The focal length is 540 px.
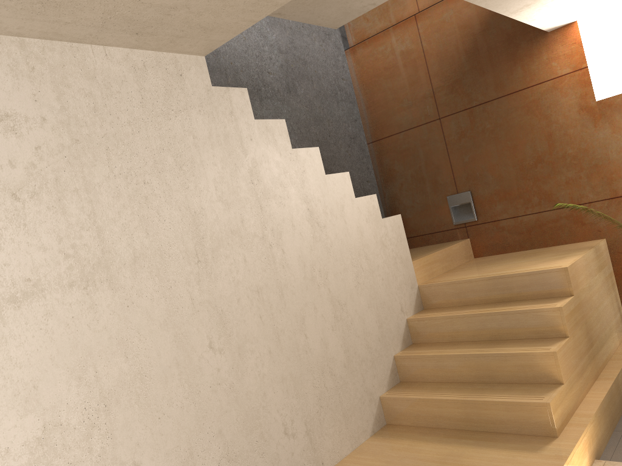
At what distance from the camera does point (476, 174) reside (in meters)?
4.57

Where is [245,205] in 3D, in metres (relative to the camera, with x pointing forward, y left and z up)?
(2.84, 0.34, 0.15)

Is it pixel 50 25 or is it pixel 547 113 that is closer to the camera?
pixel 50 25

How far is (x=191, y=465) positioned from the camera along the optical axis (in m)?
2.35

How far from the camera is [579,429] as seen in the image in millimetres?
2736

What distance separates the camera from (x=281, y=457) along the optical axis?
2.73m

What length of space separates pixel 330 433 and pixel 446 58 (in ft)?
10.5

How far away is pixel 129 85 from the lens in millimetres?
2449

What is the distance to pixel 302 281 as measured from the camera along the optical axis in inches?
121

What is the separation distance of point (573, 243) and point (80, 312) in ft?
11.8

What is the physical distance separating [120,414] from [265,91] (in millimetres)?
2854

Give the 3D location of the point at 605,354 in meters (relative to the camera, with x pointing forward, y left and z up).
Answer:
(3.52, -1.93, -0.80)

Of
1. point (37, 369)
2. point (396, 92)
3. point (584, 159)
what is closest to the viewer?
point (37, 369)

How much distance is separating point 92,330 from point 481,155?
3465mm

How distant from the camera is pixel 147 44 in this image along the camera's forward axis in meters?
2.49

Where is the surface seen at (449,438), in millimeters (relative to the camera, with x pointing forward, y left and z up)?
(2987, -770, -1140)

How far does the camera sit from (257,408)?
2.67 m

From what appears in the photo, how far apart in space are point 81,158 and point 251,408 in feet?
4.61

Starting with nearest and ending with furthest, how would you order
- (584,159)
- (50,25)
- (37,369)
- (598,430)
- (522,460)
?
1. (37,369)
2. (50,25)
3. (522,460)
4. (598,430)
5. (584,159)

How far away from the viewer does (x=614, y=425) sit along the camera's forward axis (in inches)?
121

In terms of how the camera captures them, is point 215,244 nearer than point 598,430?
Yes

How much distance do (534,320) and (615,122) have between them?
1.69 metres

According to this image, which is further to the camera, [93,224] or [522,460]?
[522,460]
